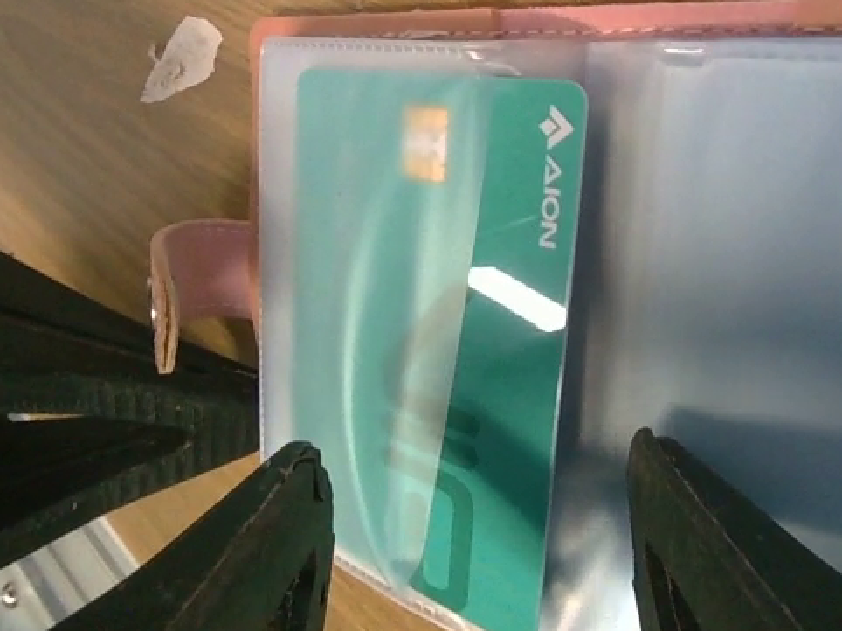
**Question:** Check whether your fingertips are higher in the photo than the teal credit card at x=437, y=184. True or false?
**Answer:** False

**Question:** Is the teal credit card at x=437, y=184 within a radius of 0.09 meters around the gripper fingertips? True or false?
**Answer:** True

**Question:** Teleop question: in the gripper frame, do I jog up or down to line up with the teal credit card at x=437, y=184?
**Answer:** Up

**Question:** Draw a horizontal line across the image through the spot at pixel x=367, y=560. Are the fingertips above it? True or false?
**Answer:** True

